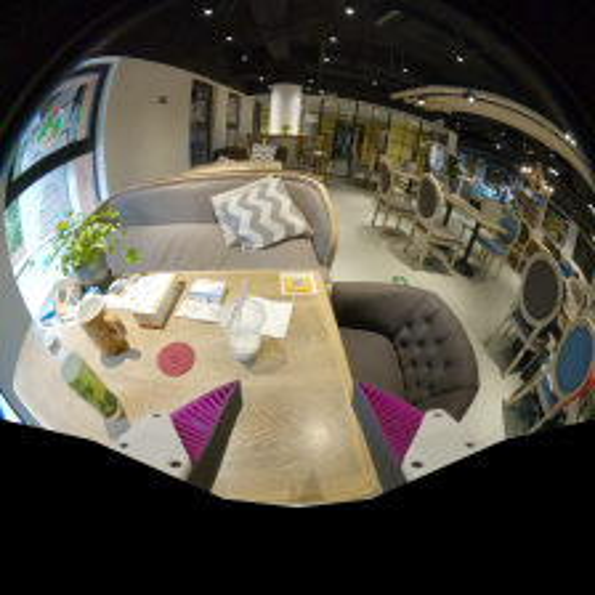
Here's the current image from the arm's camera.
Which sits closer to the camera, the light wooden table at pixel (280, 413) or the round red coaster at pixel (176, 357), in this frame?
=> the light wooden table
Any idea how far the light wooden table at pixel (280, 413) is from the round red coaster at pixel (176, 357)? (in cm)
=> 24.7 cm
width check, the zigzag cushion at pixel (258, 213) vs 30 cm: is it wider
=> yes
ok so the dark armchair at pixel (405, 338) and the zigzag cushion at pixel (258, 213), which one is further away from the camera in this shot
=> the zigzag cushion
